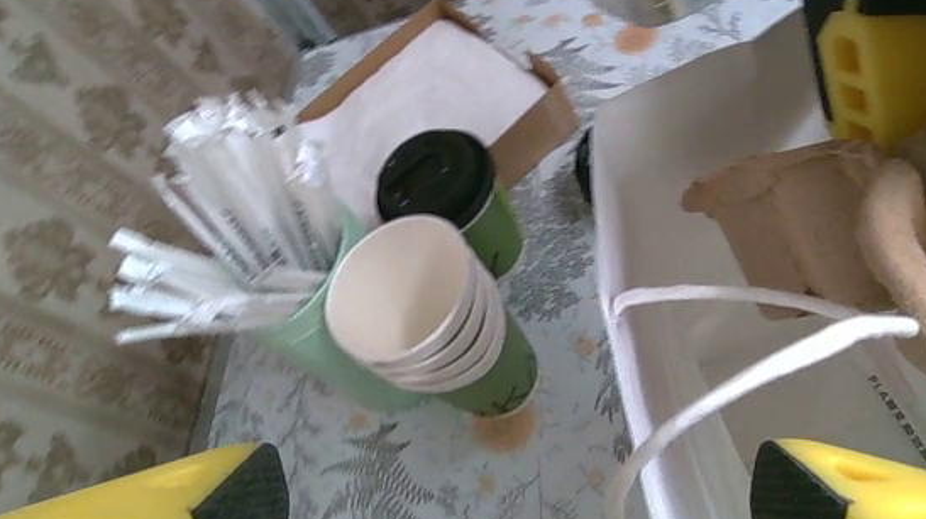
Spatially speaking, is the gripper on the right-hand side of the black lid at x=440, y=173? Return a boolean. -> True
If we drive the gripper forward 600 mm, do the fingertips stop short of the point where they'd be even with the green cup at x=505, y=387? Return a boolean. -> False
Should the green cup go down or up in the frame in order to reach the black lid? -> Up
